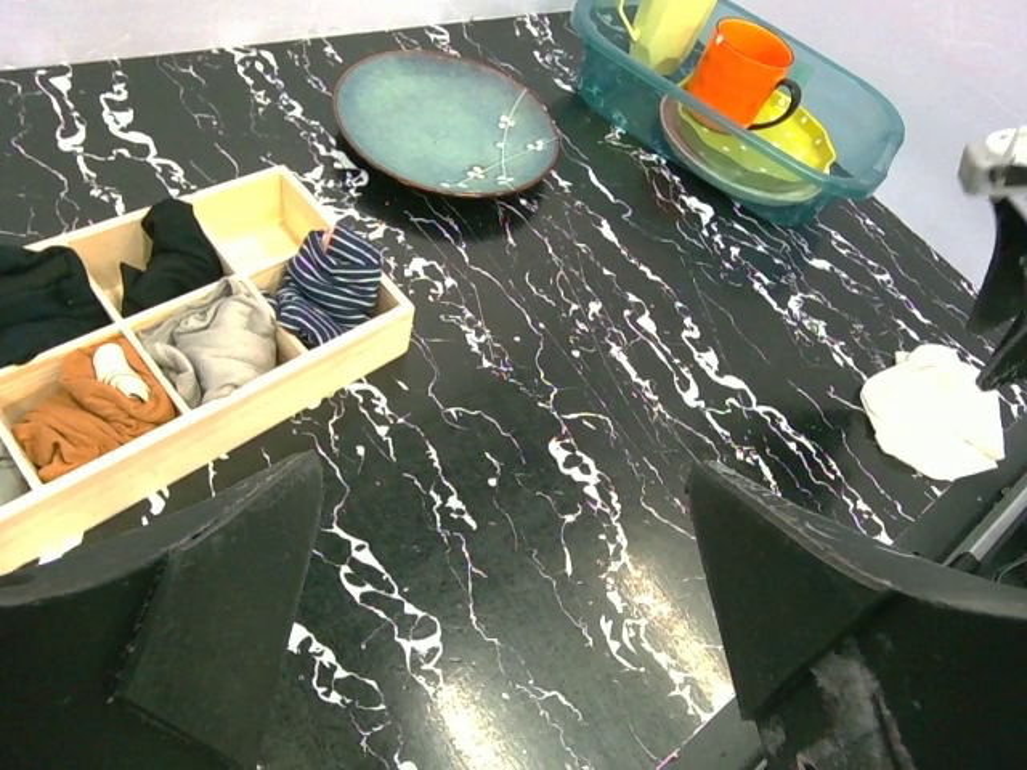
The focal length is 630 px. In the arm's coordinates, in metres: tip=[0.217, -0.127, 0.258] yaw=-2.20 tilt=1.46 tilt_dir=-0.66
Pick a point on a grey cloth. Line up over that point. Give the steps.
Grey cloth: pixel (12, 482)
Spot straight below the gripper: (404, 663)
Gap right in the picture: about -0.213 m
Gap up in the picture: about 0.070 m
Picture right, in the arm's axes = (cos(yaw), sin(yaw)) = (cos(-2.20), sin(-2.20)) = (-0.589, -0.808)
Picture up, in the arm's axes = (-sin(yaw), cos(yaw)) = (0.808, -0.589)
Move = gap right * picture right + gap up * picture up = -0.213 * (-0.589, -0.808) + 0.070 * (0.808, -0.589) = (0.182, 0.131) m
Target = tip + move = (0.217, -0.127) + (0.182, 0.131) = (0.399, 0.004) m
Length of the move = sqrt(0.182^2 + 0.131^2) = 0.224 m
Lined up before moving (within 0.02 m)? 0.224 >= 0.02, so no
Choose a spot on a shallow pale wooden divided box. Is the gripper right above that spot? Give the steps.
Shallow pale wooden divided box: pixel (259, 215)
Spot straight below the gripper: (404, 663)
Gap right in the picture: about -0.143 m
Gap up in the picture: about 0.305 m
Picture right, in the arm's axes = (cos(yaw), sin(yaw)) = (cos(-2.20), sin(-2.20)) = (-0.589, -0.808)
Picture up, in the arm's axes = (-sin(yaw), cos(yaw)) = (0.808, -0.589)
Move = gap right * picture right + gap up * picture up = -0.143 * (-0.589, -0.808) + 0.305 * (0.808, -0.589) = (0.331, -0.064) m
Target = tip + move = (0.217, -0.127) + (0.331, -0.064) = (0.548, -0.191) m
Length of the move = sqrt(0.331^2 + (-0.064)^2) = 0.337 m
Lined up (within 0.02 m)? 0.337 >= 0.02, so no
